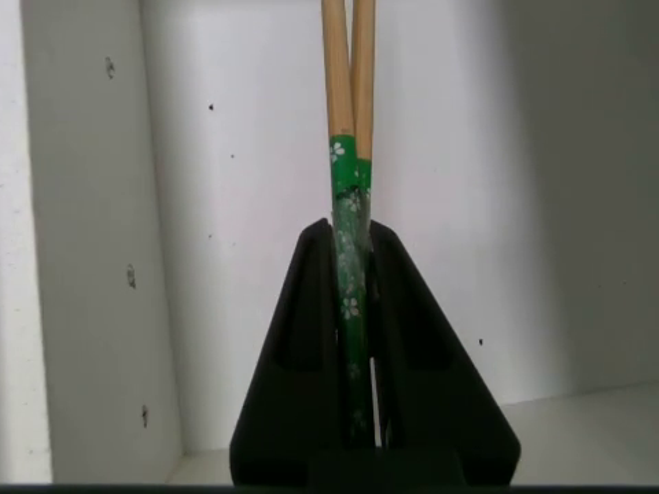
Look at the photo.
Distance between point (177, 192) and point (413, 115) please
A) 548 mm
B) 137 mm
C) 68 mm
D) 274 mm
B
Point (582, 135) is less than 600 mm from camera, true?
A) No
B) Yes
B
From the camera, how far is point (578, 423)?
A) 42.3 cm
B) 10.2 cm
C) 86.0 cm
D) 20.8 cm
D
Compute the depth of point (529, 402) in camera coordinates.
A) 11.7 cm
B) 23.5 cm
B
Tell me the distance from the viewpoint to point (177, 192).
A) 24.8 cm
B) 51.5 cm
A
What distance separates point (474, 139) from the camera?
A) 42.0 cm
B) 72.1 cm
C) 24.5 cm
C
